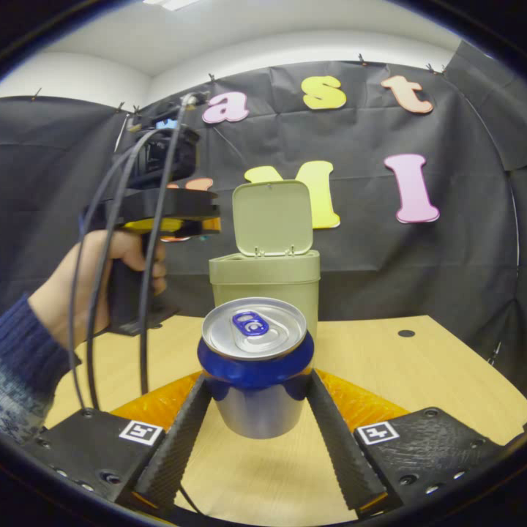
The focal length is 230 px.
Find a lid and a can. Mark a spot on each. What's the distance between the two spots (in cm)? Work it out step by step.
Lid: pixel (274, 231), depth ≈ 56.1 cm
Can: pixel (257, 345), depth ≈ 10.7 cm
Gap across the image ≈ 15.2 cm
Depth gap = 56.1 - 10.7 = 45.4 cm
Total distance = sqrt(gap across the image^2 + depth gap^2) = sqrt(15.2^2 + 45.4^2) = 47.9 cm
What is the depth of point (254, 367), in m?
0.101
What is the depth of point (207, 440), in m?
0.278
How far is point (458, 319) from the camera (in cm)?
64.9
